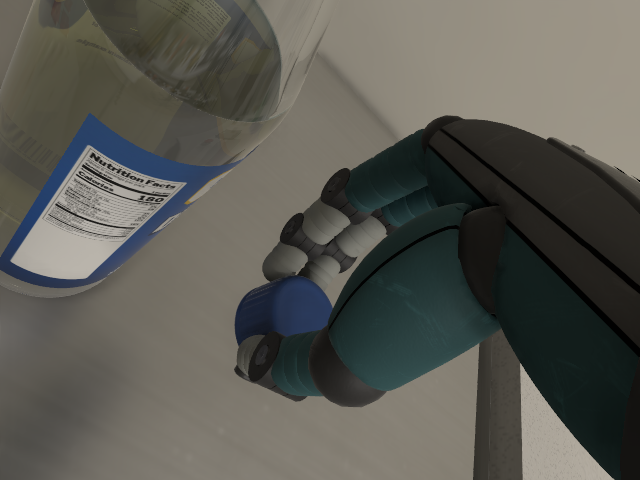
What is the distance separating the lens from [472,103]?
16.67 inches

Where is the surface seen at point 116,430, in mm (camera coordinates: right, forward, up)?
(-87, 199, -81)

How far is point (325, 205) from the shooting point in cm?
14.6

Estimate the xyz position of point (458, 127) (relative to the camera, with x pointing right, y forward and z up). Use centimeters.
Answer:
(3.1, 10.5, 2.5)

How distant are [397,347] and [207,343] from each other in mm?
178

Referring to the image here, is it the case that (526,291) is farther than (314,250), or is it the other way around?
(314,250)

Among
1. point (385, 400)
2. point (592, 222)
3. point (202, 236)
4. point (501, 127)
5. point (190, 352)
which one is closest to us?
point (592, 222)

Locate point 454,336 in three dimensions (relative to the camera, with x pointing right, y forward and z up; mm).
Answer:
(23, 80, -16)

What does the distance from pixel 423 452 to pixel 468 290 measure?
28.6cm

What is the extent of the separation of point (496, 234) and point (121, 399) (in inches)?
7.39

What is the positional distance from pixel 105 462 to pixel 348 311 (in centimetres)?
15.9

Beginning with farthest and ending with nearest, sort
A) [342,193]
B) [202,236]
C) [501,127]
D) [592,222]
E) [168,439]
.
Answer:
[202,236] → [168,439] → [342,193] → [501,127] → [592,222]

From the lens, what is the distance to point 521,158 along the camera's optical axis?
82mm

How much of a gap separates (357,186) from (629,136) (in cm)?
38.1

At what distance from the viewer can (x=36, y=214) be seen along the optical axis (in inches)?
5.58

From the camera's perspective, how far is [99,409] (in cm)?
19.8

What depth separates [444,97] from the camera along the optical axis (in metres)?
0.426

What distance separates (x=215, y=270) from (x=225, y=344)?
4.2 centimetres

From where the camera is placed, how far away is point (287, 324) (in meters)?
0.145

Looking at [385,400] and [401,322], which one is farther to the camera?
[385,400]

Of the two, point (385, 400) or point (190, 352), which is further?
point (385, 400)

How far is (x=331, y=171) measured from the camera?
372mm

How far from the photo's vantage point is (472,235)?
7.7 centimetres
